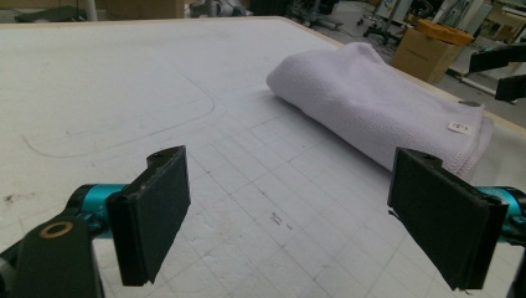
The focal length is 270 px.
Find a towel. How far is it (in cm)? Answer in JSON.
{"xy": [372, 106], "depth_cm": 22.9}
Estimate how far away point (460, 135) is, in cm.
22.7
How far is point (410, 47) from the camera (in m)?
2.484
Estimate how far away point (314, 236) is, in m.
0.166
